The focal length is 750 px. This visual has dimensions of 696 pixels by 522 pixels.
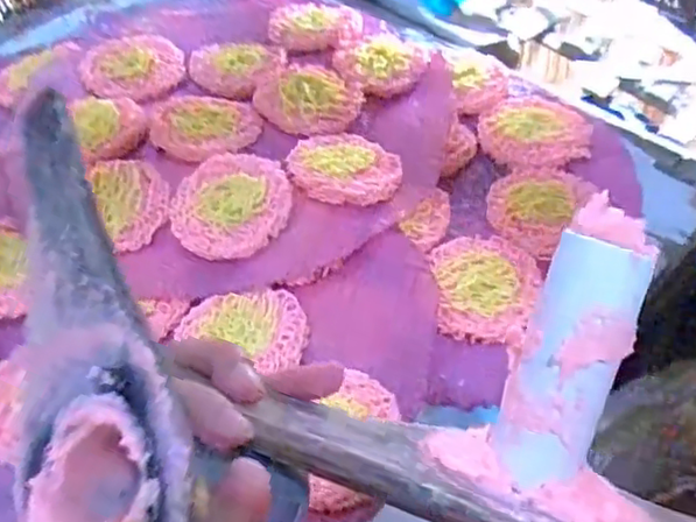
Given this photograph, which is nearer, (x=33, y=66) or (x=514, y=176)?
(x=514, y=176)

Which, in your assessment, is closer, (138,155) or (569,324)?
(569,324)

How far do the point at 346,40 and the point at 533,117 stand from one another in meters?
0.172

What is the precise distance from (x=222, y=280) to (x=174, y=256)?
0.038 m

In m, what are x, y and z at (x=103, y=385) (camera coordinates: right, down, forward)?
(-0.072, 0.037, 0.220)

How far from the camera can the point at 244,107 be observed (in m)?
0.556

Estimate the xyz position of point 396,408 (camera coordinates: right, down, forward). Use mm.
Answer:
(27, 81, 410)

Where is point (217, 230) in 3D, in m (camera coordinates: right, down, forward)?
(-0.084, -0.020, 0.481)

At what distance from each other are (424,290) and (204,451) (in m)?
0.258

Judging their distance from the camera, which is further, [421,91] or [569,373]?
[421,91]

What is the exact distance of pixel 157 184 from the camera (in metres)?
0.503

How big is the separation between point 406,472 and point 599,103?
0.690 meters

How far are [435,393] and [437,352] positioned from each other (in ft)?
0.084

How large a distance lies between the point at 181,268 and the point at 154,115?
0.453 feet

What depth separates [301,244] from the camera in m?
0.478

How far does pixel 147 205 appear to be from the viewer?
495 mm

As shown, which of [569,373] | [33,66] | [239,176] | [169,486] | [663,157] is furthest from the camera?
[33,66]

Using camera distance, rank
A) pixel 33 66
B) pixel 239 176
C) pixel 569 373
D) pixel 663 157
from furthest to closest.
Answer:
pixel 33 66 → pixel 663 157 → pixel 239 176 → pixel 569 373

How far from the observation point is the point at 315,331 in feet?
1.455

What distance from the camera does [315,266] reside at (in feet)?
1.540

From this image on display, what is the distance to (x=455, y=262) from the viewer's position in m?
0.478

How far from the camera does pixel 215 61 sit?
612 millimetres

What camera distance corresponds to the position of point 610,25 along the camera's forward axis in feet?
2.886
